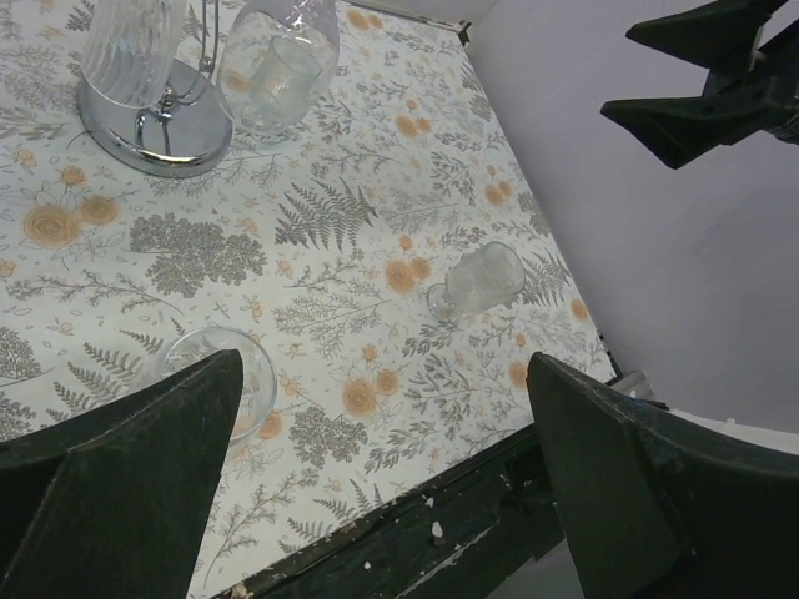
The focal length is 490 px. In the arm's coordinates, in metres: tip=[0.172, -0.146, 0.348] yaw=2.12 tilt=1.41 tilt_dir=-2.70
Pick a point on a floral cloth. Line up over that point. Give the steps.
Floral cloth: pixel (312, 243)
Going straight down, the gripper lands at: (155, 486)
Error right in the picture ≈ 0.107 m
Error up in the picture ≈ 0.273 m
Picture right, in the arm's axes = (cos(yaw), sin(yaw)) = (cos(2.12), sin(2.12)) = (-0.522, 0.853)
Picture up, in the arm's axes = (-sin(yaw), cos(yaw)) = (-0.853, -0.522)
Move = error right × picture right + error up × picture up = 0.107 × (-0.522, 0.853) + 0.273 × (-0.853, -0.522) = (-0.289, -0.051) m
New position = tip + move = (0.172, -0.146) + (-0.289, -0.051) = (-0.117, -0.197) m
Length of the move = √((-0.289)² + (-0.051)²) = 0.293 m
Already lined up (within 0.02 m)? 0.293 ≥ 0.02, so no
